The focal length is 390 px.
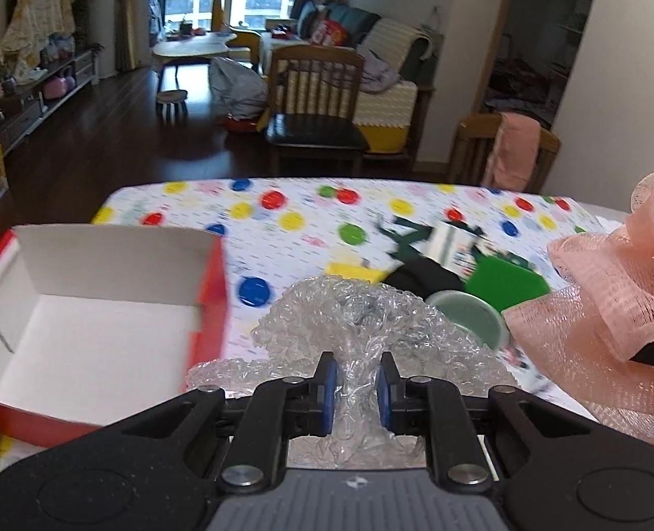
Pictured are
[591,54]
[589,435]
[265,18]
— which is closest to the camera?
[589,435]

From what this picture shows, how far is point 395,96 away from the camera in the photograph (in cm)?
182.3

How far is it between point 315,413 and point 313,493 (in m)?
0.035

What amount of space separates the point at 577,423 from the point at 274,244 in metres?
0.481

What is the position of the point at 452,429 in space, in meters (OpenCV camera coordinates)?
(0.025, 0.034, 0.071)

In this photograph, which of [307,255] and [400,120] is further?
[400,120]

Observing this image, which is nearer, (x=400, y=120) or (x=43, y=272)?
(x=43, y=272)

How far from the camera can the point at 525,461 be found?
5.7 centimetres

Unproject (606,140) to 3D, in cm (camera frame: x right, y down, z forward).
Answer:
(84.3, -38.9, 90.0)

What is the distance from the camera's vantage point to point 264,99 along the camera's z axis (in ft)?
7.469

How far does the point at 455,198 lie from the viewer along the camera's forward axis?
672mm

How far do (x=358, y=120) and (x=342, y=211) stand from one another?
56.42 inches

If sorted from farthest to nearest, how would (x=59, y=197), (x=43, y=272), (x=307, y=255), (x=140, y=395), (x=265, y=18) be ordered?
(x=265, y=18) > (x=59, y=197) > (x=307, y=255) > (x=43, y=272) > (x=140, y=395)

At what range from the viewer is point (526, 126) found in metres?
1.059

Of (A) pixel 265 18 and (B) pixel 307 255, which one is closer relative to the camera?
(B) pixel 307 255

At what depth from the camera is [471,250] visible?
491 millimetres

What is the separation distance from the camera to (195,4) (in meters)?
3.748

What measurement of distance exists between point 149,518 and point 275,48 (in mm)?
1850

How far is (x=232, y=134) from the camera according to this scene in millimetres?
2473

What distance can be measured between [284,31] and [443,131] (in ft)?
8.225

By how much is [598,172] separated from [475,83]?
126.5 cm

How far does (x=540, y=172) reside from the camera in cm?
117.1

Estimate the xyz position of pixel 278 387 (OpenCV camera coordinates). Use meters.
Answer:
(-0.012, 0.030, 0.092)
